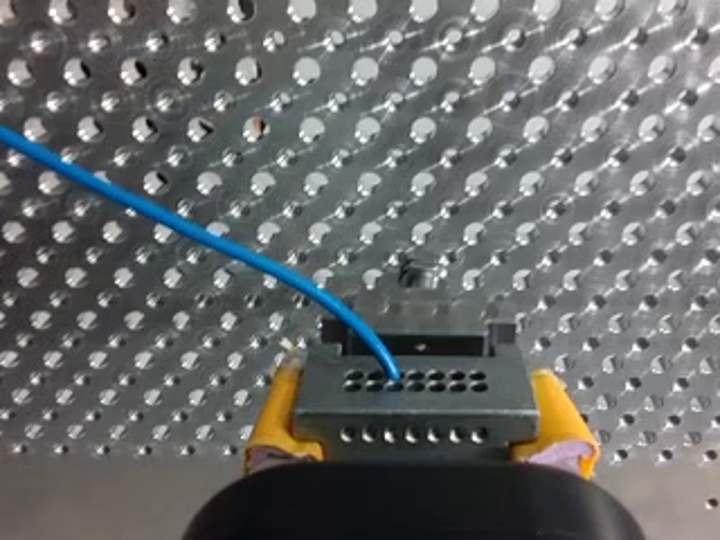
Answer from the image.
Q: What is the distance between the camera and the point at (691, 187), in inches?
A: 9.6 inches
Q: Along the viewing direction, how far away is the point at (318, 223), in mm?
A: 264 millimetres
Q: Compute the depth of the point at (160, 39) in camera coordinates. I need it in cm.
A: 23.9 centimetres
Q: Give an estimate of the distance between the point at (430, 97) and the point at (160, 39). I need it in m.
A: 0.094 metres
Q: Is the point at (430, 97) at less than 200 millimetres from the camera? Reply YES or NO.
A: NO
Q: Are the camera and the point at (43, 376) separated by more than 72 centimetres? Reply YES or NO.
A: NO
